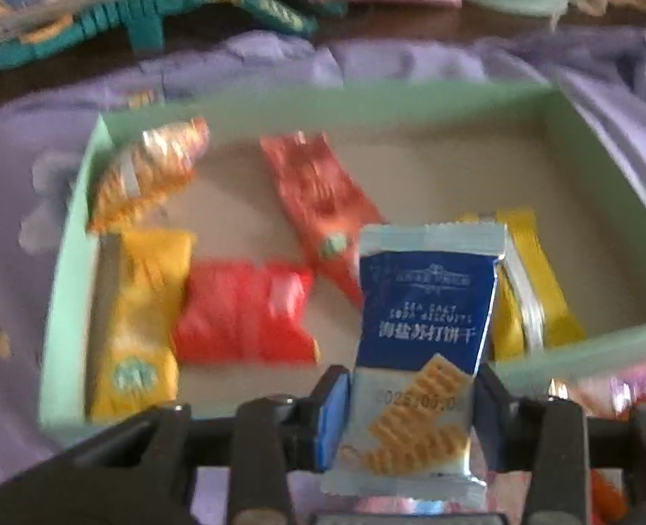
red packet (x, y): [242, 322]
greater camera distance (the spot at pixel [100, 82], the spot at pixel [496, 90]): The spot at pixel [100, 82].
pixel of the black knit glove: Black knit glove not found.
the blue soda-biscuit packet depth: 0.136 m.
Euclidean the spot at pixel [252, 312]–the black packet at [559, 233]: No black packet in view.
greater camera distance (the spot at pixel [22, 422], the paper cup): Not in frame.
